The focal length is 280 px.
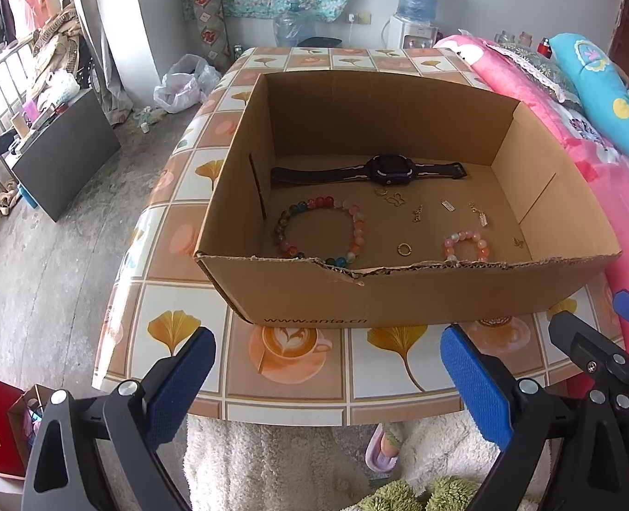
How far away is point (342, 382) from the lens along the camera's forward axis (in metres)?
0.200

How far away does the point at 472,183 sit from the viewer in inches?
11.99

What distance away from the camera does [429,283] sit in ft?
0.468

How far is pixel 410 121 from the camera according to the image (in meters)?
0.285

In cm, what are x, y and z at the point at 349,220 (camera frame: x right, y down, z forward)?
(3.4, -3.4, 27.7)

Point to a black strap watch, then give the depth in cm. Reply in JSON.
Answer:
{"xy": [373, 171], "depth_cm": 29.6}

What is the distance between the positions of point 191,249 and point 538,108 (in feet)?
2.075

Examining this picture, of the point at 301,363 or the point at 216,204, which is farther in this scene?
the point at 301,363

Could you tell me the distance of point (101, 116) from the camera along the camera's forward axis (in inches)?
38.89

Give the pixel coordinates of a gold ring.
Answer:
[404,249]

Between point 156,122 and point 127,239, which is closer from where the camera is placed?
point 127,239

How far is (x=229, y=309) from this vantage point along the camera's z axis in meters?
0.233

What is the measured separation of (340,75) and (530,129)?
0.219 m

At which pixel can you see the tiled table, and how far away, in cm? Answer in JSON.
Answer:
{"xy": [308, 373], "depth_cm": 20.5}

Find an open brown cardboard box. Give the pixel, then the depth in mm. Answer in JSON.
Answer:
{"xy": [308, 290], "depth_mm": 155}

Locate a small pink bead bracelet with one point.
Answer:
(464, 246)

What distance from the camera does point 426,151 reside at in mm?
316

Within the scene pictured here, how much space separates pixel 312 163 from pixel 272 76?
0.371 feet

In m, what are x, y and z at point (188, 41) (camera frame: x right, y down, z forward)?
(-0.865, -1.415, 1.353)

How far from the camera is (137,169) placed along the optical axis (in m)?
1.079

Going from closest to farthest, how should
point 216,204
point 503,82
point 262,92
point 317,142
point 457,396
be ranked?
point 216,204 → point 457,396 → point 262,92 → point 317,142 → point 503,82

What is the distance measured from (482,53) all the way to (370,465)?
1.037 metres

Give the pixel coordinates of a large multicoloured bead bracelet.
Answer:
(320, 230)
